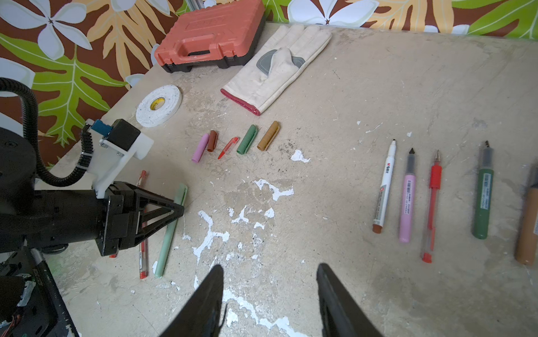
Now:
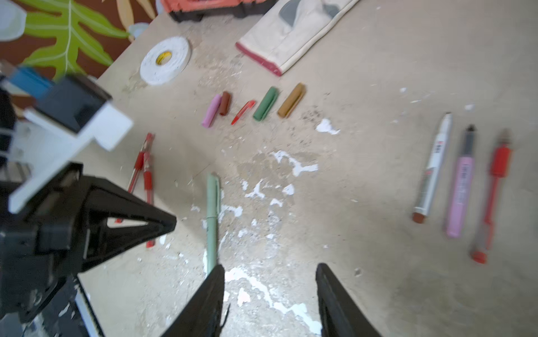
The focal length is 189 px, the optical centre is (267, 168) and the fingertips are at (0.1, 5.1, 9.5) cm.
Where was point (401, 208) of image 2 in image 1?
[363, 222]
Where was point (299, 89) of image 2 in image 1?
[275, 125]
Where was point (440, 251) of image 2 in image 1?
[396, 255]
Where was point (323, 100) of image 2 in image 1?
[295, 134]
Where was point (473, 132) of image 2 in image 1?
[413, 155]
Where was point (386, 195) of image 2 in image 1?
[350, 212]
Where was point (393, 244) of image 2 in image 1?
[358, 254]
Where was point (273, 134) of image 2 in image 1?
[254, 165]
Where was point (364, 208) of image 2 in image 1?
[334, 224]
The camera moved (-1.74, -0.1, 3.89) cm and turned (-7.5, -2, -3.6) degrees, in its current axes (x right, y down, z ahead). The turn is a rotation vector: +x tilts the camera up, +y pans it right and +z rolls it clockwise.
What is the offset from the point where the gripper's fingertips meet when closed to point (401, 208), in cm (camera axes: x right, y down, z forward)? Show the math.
In image 1: (363, 222)
Lens distortion: small
Corrected for the turn = (363, 222) rotated by (7.5, 2, 3.6) degrees = (366, 203)
Shift in x = 366 − 401 = -35 px
Pixels from centre = 366 − 267 = 99 px
Depth = (focal length × move right − pixels from centre × move ahead) / shift = (189 × (-1.74) − 99 × 3.89) / (-35) = (-328.86 − 385.11) / (-35) = -713.97 / (-35) = 20.4 cm
Right of the camera ≈ 14.5 cm
Down from the camera ≈ 4.1 cm
Offset = (right, down, depth) − fingertips = (14.5, 4.1, 20.4) − (0.1, 5.1, 9.5) = (14.4, -1.0, 10.9) cm
Would the fingertips close on that exact spot? no
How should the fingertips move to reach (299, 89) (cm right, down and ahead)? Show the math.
In image 1: (275, 125)
Lens distortion: small, but non-square pixels can throw off triangulation
Depth ≈ 28.5 cm
Right of the camera ≈ 4.9 cm
Down from the camera ≈ -11.1 cm
Offset = (right, down, depth) − fingertips = (4.9, -11.1, 28.5) − (0.1, 5.1, 9.5) = (4.8, -16.2, 19.0) cm
Would the fingertips close on that exact spot? no
